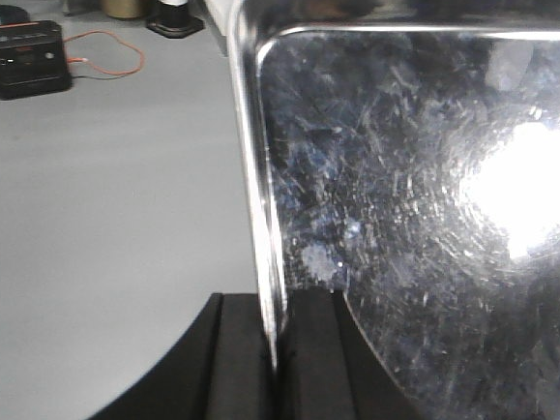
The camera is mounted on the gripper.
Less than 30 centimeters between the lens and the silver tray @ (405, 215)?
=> Yes
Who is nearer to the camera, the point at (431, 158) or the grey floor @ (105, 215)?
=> point at (431, 158)
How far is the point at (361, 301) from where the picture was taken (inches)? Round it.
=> 7
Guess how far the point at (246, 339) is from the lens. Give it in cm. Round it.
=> 11
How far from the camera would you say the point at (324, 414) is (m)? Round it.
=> 0.08
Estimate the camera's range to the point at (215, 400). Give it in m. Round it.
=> 0.09
